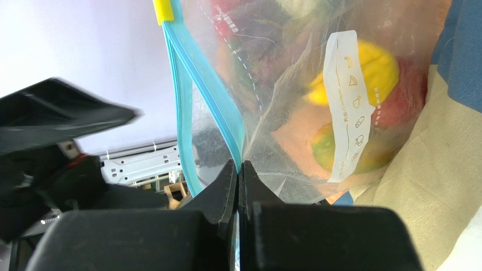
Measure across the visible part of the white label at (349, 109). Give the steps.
Real size ≈ 12.2 cm
Opposite edges: (346, 31), (352, 172)
Size in the image = √((352 − 346)² + (172 − 31)²) = 141 px
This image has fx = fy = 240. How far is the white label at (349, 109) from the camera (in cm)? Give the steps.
Depth = focal length × real size / size in the image = 240 × 12.2 / 141 = 20.8 cm
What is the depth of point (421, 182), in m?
0.180
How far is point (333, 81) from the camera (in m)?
0.189
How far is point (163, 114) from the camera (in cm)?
84.7
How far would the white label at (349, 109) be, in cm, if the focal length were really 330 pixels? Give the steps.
Depth = focal length × real size / size in the image = 330 × 12.2 / 141 = 28.6 cm
